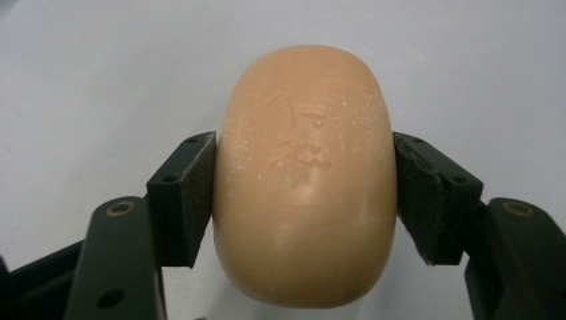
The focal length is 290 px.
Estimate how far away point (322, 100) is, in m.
0.089
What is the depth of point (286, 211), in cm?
7.9
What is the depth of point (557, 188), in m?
0.136
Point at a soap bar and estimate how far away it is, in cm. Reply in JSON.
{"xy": [305, 187], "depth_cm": 8.0}
